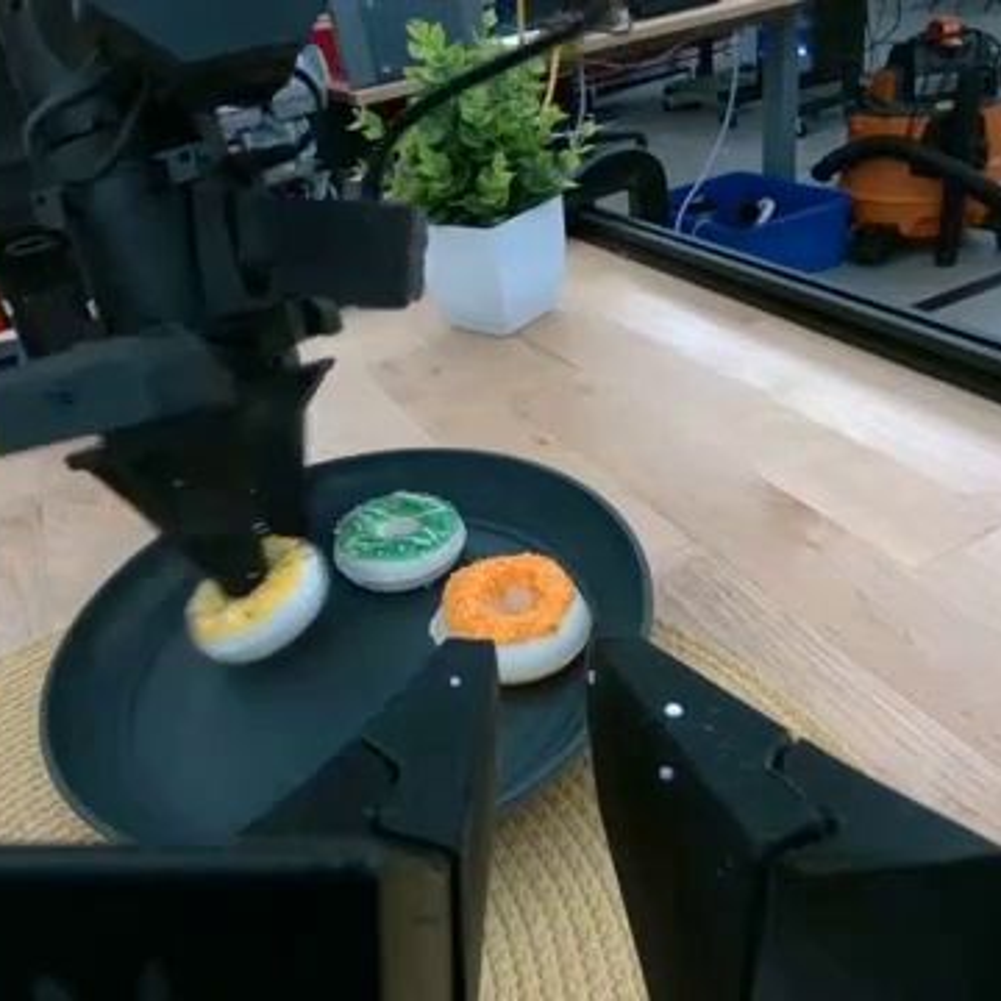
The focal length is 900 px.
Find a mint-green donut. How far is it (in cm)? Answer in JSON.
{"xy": [404, 524], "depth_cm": 33.2}
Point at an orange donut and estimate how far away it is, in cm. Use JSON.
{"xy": [510, 593], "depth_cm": 28.4}
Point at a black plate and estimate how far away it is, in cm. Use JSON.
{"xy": [182, 735], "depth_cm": 28.0}
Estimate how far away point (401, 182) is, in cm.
48.6
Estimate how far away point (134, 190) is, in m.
0.25
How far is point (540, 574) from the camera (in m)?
0.29
